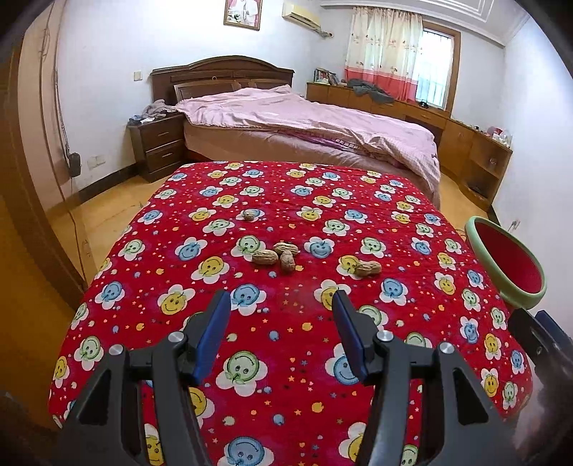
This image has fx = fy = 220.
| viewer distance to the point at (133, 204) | 51.6 in |
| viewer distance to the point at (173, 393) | 1.8 in |
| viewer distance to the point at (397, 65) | 86.2 in |
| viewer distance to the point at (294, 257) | 9.8 in |
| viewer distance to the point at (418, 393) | 4.9 in |
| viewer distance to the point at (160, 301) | 7.4 in |
